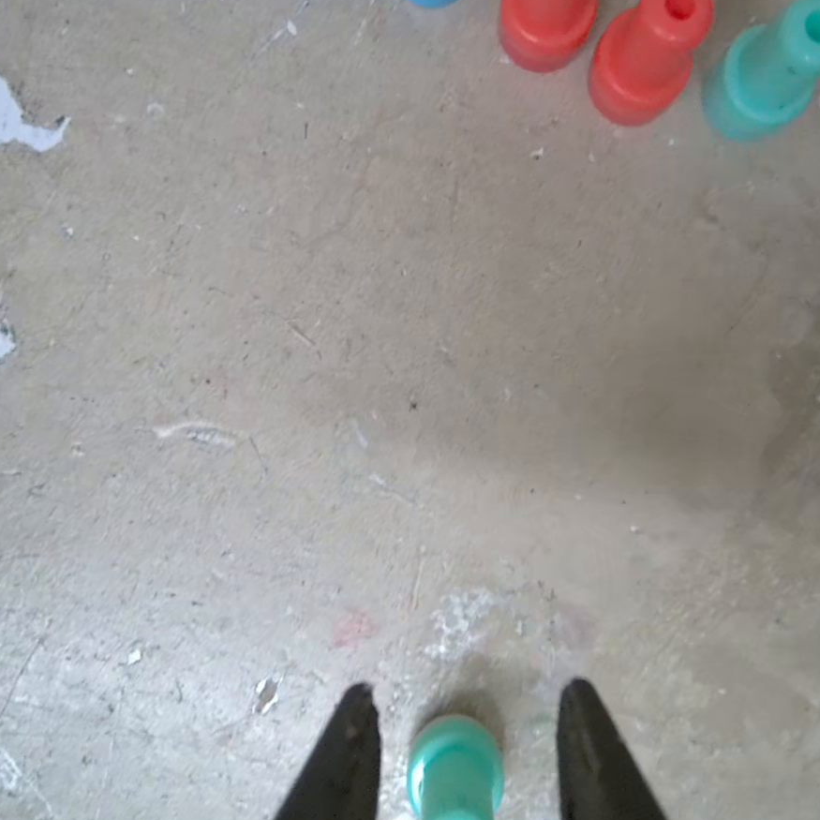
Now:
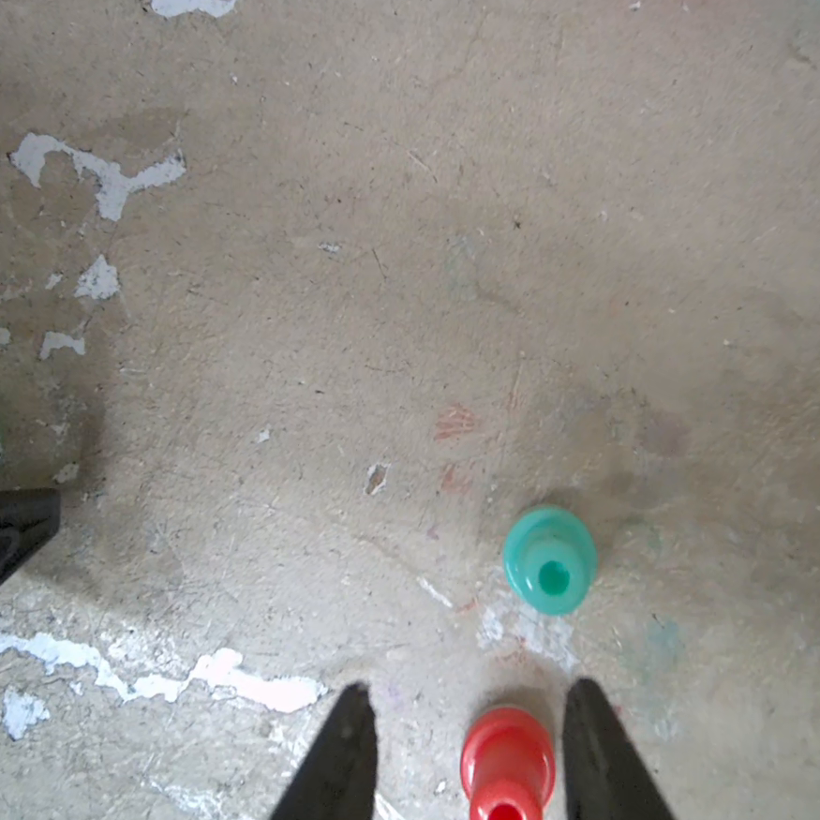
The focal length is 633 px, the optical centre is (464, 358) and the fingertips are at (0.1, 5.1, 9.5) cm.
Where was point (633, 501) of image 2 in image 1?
[541, 699]
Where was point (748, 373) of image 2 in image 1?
[654, 559]
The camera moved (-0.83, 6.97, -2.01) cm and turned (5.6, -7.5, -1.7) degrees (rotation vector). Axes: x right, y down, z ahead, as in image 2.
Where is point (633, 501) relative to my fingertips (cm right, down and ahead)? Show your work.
Same point in image 1: (541, 699)
Lens distortion: small
Without the rotation = (541, 699) rotated by (-5.6, 7.5, 1.7) degrees = (622, 797)
Shift in y = 797 - 501 = 296 px
Pixels from centre = 797 - 358 = 439 px
Depth = (focal length · move down - pixels from centre · move ahead) / shift = (633 · 6.97 - 439 · (-2.01)) / 296 = (4412.01 - (-882.39)) / 296 = 5294.4 / 296 = 17.9 cm
Right of the camera ≈ 4.8 cm
Down from the camera ≈ 3.8 cm
Offset = (right, down, depth) - fingertips = (4.8, 3.8, 17.9) - (0.1, 5.1, 9.5) = (4.7, -1.3, 8.4) cm
Between the fingers? no
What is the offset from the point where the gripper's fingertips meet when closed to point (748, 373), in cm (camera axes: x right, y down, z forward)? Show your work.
Same point in image 1: (654, 559)
Lens distortion: small
Without the rotation = (654, 559) rotated by (-5.6, 7.5, 1.7) degrees = (750, 649)
Shift in y = 649 - 373 = 276 px
Pixels from centre = 649 - 358 = 291 px
Depth = (focal length · move down - pixels from centre · move ahead) / shift = (633 · 6.97 - 291 · (-2.01)) / 276 = (4412.01 - (-584.91)) / 276 = 4996.92 / 276 = 18.1 cm
Right of the camera = (x - centre x) · depth / focal length = (748 - 464) · 18.1 / 633 = 8.1 cm
Down from the camera = (y - centre y) · depth / focal length = (373 - 358) · 18.1 / 633 = 0.4 cm
Offset = (right, down, depth) - fingertips = (8.1, 0.4, 18.1) - (0.1, 5.1, 9.5) = (8.0, -4.7, 8.6) cm
Between the fingers? no
